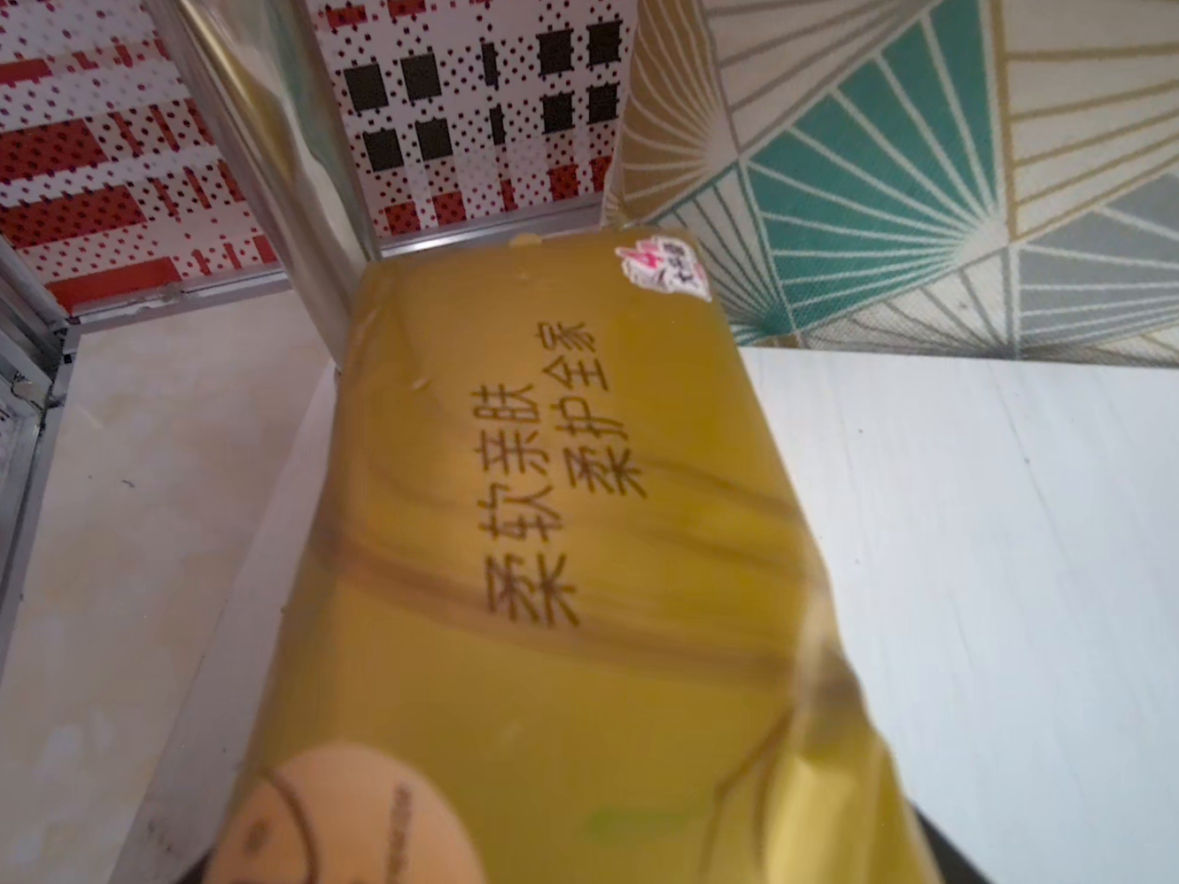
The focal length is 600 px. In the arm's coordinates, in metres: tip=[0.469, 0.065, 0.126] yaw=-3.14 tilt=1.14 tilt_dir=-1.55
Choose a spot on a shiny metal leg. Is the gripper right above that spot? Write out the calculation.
Shiny metal leg: pixel (290, 183)
Spot straight below the gripper: (587, 818)
Offset right in the picture ≈ -0.071 m
Offset up in the picture ≈ 0.117 m
Picture right, in the arm's axes = (cos(yaw), sin(yaw)) = (cos(-3.14), sin(-3.14)) = (-1.000, -0.002)
Picture up, in the arm's axes = (-sin(yaw), cos(yaw)) = (0.002, -1.000)
Move = offset right × picture right + offset up × picture up = -0.071 × (-1.000, -0.002) + 0.117 × (0.002, -1.000) = (0.071, -0.117) m
New position = tip + move = (0.469, 0.065) + (0.071, -0.117) = (0.540, -0.052) m
Distance to move = √(0.071² + (-0.117)²) = 0.137 m
Lined up (within 0.02 m)? 0.137 ≥ 0.02, so no
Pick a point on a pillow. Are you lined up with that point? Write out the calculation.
Pillow: pixel (1008, 136)
Spot straight below the gripper: (587, 818)
Offset right in the picture ≈ 0.106 m
Offset up in the picture ≈ 0.126 m
Picture right, in the arm's axes = (cos(yaw), sin(yaw)) = (cos(-3.14), sin(-3.14)) = (-1.000, -0.002)
Picture up, in the arm's axes = (-sin(yaw), cos(yaw)) = (0.002, -1.000)
Move = offset right × picture right + offset up × picture up = 0.106 × (-1.000, -0.002) + 0.126 × (0.002, -1.000) = (-0.106, -0.126) m
New position = tip + move = (0.469, 0.065) + (-0.106, -0.126) = (0.363, -0.061) m
Distance to move = √((-0.106)² + (-0.126)²) = 0.165 m
Lined up (within 0.02 m)? 0.165 ≥ 0.02, so no
